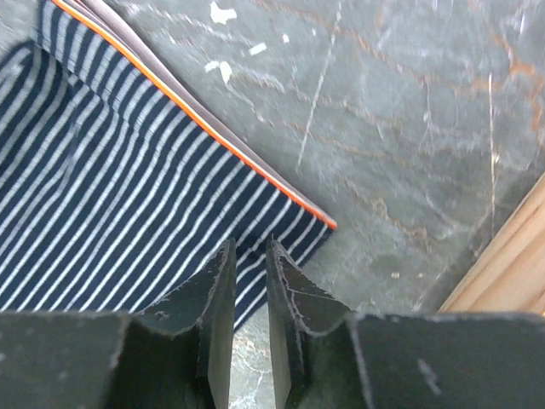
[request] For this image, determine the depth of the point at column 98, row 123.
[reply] 6.5 inches.
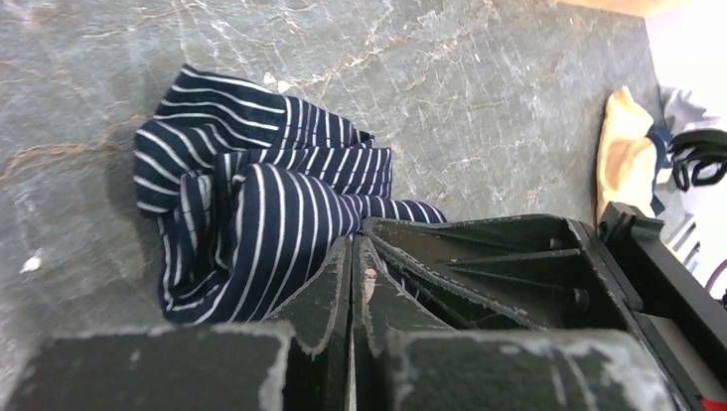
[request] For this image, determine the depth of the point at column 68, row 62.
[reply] 5.2 inches.
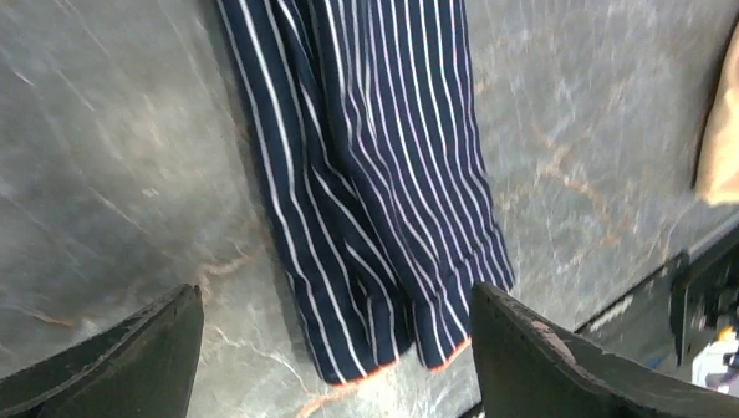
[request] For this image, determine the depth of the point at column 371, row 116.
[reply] 6.6 inches.
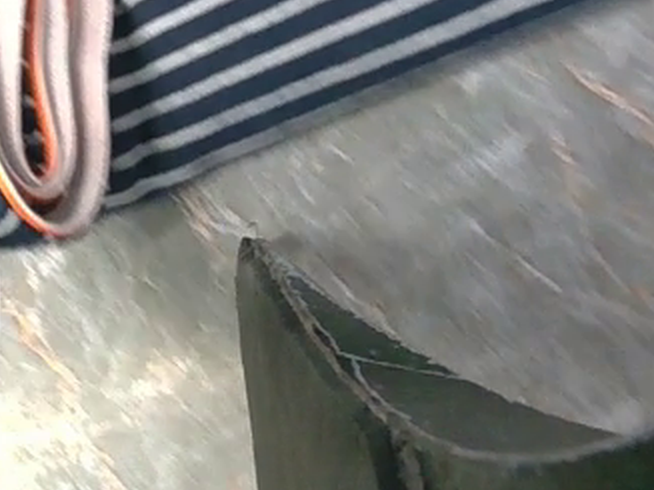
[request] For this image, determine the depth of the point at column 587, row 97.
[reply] 5.7 inches.
